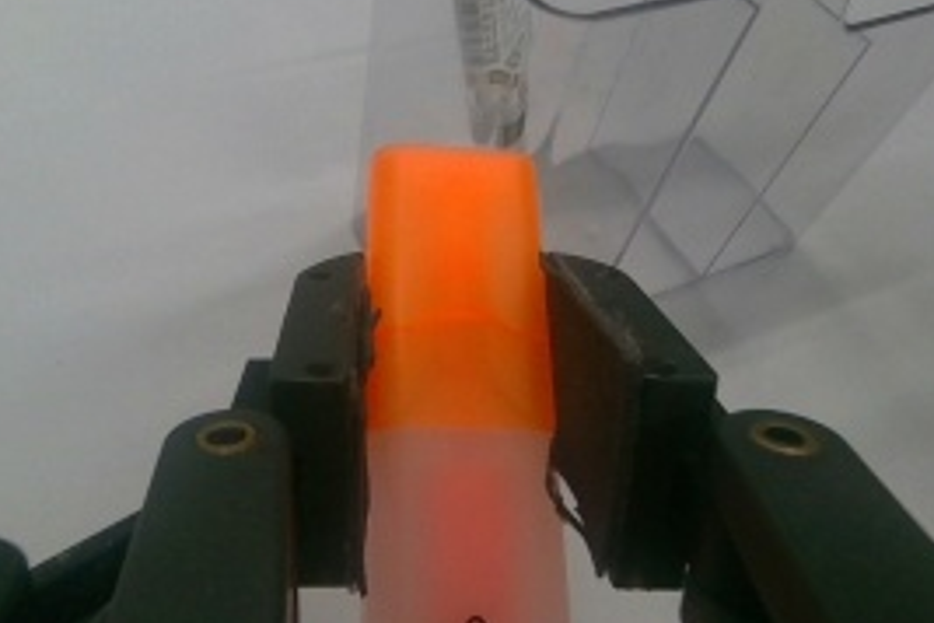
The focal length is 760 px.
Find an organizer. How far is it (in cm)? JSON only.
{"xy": [680, 36], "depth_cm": 12.2}
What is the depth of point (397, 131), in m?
0.173
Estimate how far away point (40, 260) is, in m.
0.202
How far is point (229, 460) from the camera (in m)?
0.067
